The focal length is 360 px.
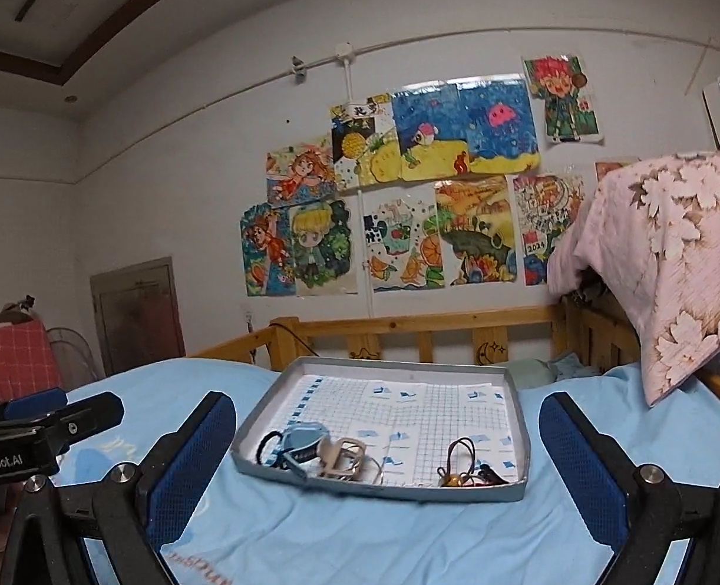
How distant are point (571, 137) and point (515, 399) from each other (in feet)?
3.392

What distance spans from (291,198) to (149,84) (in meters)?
1.352

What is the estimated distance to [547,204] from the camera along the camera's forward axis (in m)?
1.085

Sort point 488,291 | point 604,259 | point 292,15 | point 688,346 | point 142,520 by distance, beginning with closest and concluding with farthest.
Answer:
point 142,520 < point 688,346 < point 604,259 < point 488,291 < point 292,15

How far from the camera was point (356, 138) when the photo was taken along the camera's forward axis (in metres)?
1.279

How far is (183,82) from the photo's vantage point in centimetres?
154.9

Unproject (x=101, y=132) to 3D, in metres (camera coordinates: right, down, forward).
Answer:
(-1.800, -1.086, 1.839)

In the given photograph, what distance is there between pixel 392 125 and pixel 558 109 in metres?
0.616

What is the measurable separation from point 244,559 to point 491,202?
46.76 inches

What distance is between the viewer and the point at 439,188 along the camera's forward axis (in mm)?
1204

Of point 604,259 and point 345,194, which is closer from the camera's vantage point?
point 604,259

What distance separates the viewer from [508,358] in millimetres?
1143

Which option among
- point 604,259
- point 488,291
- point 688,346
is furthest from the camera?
point 488,291

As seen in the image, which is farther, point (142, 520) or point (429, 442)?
point (429, 442)

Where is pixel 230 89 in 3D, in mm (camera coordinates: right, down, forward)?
(-631, -954, 1450)

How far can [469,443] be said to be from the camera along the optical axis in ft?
1.364

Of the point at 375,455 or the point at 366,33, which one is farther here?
the point at 366,33

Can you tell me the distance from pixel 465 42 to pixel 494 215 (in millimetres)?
699

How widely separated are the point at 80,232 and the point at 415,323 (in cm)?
236.4

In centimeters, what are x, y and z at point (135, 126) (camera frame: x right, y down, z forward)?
(-136.2, -98.2, 169.9)

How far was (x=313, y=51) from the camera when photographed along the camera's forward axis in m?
1.297

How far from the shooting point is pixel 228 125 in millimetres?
1466

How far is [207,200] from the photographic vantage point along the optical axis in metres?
1.538
